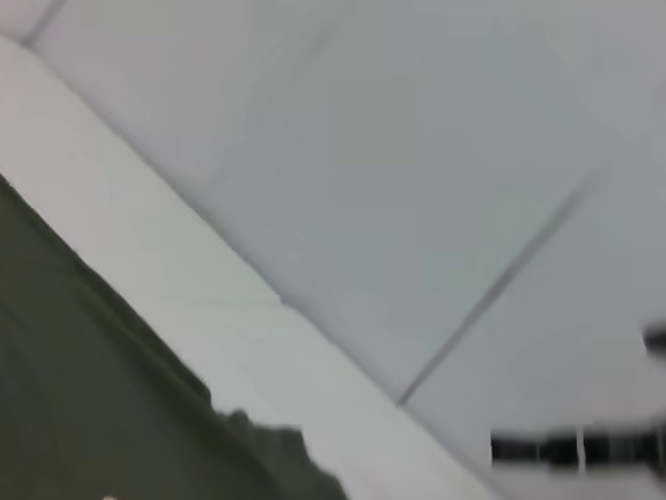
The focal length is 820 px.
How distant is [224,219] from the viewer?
41.54 inches

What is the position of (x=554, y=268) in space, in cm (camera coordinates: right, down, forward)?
(23.7, 1.9, 88.8)

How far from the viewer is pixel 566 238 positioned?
0.887 m

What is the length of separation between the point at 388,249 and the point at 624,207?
0.262 meters

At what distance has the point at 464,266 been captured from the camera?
0.926 m

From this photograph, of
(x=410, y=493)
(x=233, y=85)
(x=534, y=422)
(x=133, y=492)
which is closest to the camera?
(x=133, y=492)

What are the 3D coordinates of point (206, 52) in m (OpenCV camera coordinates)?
(-0.168, -0.263, 1.086)

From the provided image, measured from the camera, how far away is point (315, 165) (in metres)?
1.011

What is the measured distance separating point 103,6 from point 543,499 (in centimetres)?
85.8

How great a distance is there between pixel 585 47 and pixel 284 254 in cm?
42.0

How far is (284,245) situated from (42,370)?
1.745 ft

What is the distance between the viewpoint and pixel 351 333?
97.2 centimetres

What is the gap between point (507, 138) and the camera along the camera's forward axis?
0.922 m

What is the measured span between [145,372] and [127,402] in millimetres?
51

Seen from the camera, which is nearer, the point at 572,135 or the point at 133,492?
the point at 133,492

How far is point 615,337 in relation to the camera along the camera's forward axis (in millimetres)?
859

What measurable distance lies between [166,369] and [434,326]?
15.98 inches

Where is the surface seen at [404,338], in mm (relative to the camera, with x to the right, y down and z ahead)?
(82, 102, 945)

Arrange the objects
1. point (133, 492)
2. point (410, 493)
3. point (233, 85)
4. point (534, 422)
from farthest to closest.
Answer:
point (233, 85) → point (534, 422) → point (410, 493) → point (133, 492)

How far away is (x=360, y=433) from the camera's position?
784 millimetres

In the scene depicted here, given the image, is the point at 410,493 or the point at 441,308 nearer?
the point at 410,493

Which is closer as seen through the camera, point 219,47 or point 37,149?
point 37,149

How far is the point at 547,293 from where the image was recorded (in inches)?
34.99
